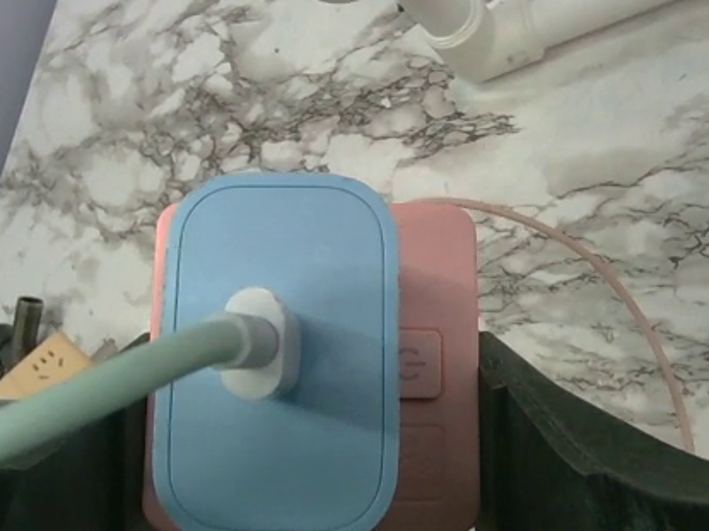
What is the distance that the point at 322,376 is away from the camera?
0.309 ft

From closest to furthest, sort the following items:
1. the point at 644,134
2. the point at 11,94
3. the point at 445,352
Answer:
the point at 445,352 → the point at 644,134 → the point at 11,94

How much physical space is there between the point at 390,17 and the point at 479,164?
13.0 centimetres

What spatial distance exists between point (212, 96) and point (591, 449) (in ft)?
1.554

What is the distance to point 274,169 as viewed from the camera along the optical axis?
1.476ft

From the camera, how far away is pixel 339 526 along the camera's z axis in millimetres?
92

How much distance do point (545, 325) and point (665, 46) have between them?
0.145m

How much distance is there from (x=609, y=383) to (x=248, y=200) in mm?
243

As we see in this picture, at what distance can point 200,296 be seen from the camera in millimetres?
95

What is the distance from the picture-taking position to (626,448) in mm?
82

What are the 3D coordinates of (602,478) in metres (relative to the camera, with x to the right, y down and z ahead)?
(0.026, 0.022, 0.070)

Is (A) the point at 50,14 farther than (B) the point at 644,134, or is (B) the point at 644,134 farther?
(A) the point at 50,14

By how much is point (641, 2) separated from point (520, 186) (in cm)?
10.3

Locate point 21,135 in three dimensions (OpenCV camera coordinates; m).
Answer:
(-0.339, -0.132, 0.675)

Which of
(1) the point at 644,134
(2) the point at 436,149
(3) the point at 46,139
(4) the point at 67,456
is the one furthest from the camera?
(3) the point at 46,139

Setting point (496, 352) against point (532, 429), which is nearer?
point (532, 429)

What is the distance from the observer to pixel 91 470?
0.311ft

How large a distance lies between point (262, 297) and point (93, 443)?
3.4 cm

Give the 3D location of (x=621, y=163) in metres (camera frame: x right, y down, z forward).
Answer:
(0.126, -0.049, 0.317)

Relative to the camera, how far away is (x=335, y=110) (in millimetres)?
432

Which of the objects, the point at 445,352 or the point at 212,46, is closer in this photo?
the point at 445,352

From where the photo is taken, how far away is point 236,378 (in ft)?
0.290

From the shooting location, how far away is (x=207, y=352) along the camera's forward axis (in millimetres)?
76
